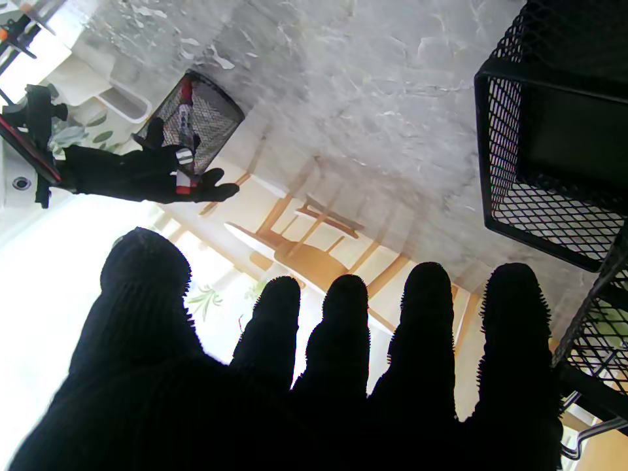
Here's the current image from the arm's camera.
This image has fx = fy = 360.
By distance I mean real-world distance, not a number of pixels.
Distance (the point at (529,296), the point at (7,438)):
796 millimeters
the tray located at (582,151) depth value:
151 millimeters
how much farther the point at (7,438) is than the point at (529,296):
481 millimeters
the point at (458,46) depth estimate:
148 millimeters
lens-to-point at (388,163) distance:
295 millimeters
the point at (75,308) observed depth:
713 millimeters
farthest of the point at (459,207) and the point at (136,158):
the point at (136,158)
